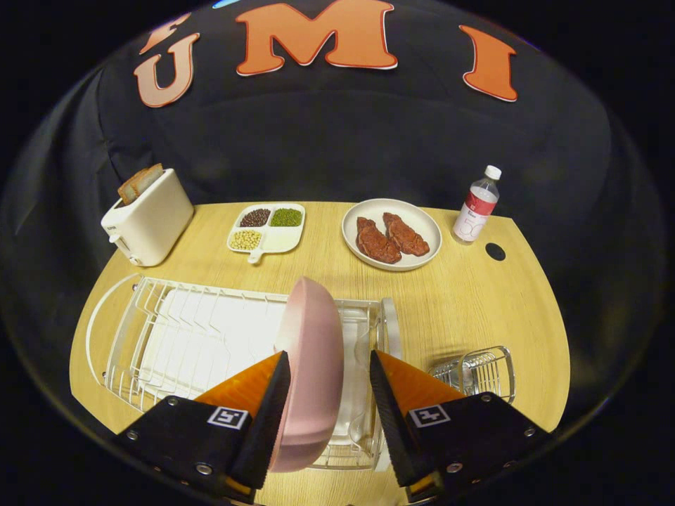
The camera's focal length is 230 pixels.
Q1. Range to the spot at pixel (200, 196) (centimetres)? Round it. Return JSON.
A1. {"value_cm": 63}

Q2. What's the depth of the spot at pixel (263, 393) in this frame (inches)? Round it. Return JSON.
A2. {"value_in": 3}

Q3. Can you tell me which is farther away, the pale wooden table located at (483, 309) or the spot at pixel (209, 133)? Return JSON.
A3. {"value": "spot at pixel (209, 133)"}

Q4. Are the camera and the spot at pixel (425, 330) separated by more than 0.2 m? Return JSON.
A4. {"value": true}

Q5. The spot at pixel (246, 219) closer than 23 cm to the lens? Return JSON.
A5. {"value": false}

